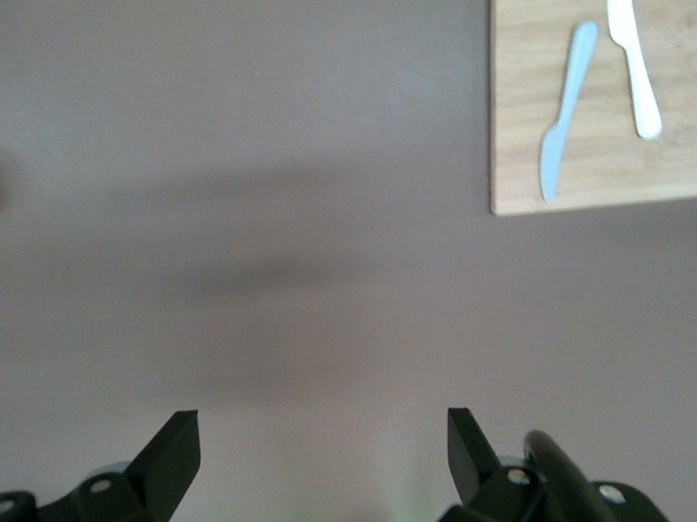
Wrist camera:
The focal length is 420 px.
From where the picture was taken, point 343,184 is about 46.1 centimeters away.
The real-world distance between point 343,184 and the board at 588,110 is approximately 26.3 centimeters.
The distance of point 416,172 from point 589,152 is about 18.2 centimeters.
